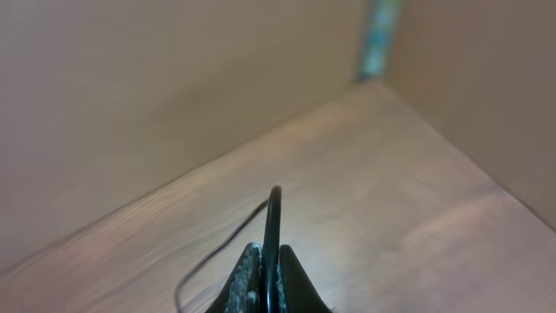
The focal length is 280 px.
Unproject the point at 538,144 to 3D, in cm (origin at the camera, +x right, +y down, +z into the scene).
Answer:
(45.0, -1.8, 47.8)

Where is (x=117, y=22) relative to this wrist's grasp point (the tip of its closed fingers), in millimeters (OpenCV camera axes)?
(-210, -212, 278)

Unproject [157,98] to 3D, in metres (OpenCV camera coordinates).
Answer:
(-0.203, -0.097, 0.484)

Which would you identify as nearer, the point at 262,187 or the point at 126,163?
the point at 126,163

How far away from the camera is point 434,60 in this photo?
1.934 feet

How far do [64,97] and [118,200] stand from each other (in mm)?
282

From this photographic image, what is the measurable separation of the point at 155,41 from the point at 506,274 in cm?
69.3

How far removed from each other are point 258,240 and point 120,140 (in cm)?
32.5

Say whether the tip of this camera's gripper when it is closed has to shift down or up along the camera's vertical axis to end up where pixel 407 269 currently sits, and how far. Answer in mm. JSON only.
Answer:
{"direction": "down", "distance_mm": 174}

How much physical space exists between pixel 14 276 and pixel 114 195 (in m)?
0.276

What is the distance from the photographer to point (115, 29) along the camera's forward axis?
0.377 metres

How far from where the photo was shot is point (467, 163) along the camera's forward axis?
1.972 ft

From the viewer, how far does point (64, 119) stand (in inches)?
17.08

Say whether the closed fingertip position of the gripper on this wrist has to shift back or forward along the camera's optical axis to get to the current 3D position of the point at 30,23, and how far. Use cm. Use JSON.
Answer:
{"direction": "forward", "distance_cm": 23.6}

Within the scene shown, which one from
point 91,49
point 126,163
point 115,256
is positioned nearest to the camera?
point 91,49

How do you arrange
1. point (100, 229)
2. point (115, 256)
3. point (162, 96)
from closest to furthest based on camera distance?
point (162, 96) → point (115, 256) → point (100, 229)

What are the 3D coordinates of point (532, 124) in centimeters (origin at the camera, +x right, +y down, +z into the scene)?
(43.4, -5.1, 47.2)

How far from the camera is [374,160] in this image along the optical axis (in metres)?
0.634

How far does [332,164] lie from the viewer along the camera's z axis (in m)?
0.643

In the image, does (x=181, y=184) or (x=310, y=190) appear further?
(x=181, y=184)

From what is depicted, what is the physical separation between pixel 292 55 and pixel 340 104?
232mm

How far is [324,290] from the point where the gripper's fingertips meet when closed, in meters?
0.473

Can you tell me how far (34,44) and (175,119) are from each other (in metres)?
0.229

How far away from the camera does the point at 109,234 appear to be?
0.623m

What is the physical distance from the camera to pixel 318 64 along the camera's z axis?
2.008 feet

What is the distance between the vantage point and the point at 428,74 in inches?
24.39
